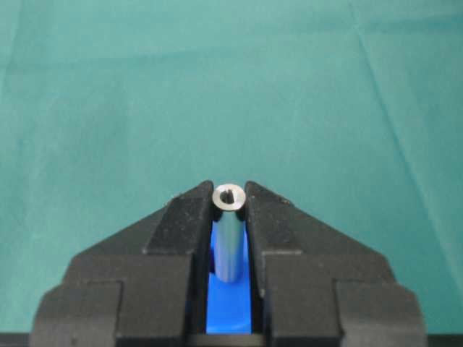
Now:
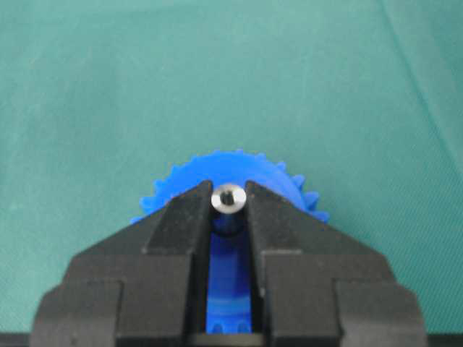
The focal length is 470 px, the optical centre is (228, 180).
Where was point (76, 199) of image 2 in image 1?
[90, 229]
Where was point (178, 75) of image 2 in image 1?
[181, 117]
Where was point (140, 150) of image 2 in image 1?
[147, 186]
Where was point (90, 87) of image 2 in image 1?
[102, 127]
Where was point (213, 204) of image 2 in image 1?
moved
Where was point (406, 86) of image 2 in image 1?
[384, 131]
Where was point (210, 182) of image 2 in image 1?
moved
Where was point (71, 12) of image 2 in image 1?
[86, 57]
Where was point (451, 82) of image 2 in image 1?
[423, 129]
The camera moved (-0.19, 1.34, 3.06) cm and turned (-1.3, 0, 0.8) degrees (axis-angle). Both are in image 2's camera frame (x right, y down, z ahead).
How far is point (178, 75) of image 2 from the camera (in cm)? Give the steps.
Match in image 1: (181, 117)
Lens distortion: small
With the camera's turn undone = (181, 117) rotated by (1.3, 0, -0.8) degrees = (180, 107)
Shift in y = 107 - 75 = 32 px
Pixels from centre = 107 - 180 = -73 px
Depth = (focal length · move down - pixels from centre · move ahead) / shift = (470 · 1.34 - (-73) · 3.06) / 32 = (629.8 - (-223.38)) / 32 = 853.18 / 32 = 26.7 cm
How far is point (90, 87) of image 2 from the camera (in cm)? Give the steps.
Match in image 1: (102, 127)
Lens distortion: small
With the camera's turn undone = (102, 127) rotated by (1.3, 0, -0.8) degrees = (101, 118)
Shift in y = 118 - 87 = 31 px
Pixels from centre = 118 - 180 = -62 px
Depth = (focal length · move down - pixels from centre · move ahead) / shift = (470 · 1.34 - (-62) · 3.06) / 31 = (629.8 - (-189.72)) / 31 = 819.52 / 31 = 26.4 cm
